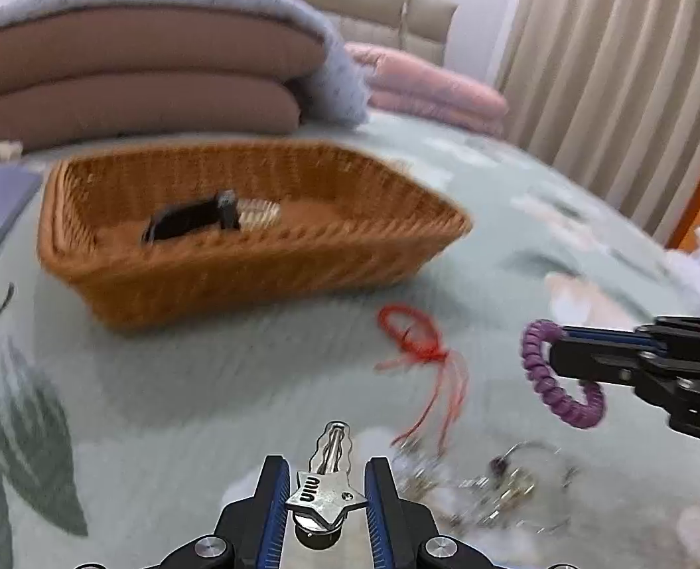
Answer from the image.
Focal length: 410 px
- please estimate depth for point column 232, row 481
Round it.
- 0.15 metres
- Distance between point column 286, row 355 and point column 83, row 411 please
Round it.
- 0.11 metres
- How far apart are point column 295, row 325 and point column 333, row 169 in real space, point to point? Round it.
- 0.21 metres
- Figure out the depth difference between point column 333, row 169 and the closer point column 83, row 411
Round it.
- 0.24 metres
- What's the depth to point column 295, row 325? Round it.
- 0.25 metres
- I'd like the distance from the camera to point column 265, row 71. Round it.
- 0.62 metres
